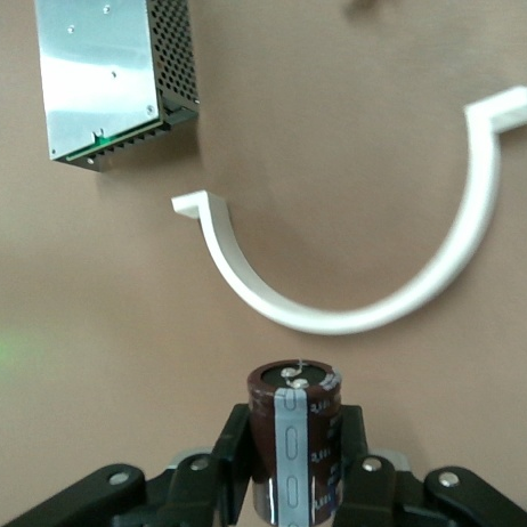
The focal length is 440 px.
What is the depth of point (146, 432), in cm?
30.6
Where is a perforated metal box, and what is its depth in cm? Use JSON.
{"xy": [119, 76], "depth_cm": 26.2}
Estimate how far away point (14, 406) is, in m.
0.368
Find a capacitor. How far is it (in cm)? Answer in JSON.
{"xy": [293, 392], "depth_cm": 13.1}
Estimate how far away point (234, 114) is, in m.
0.273
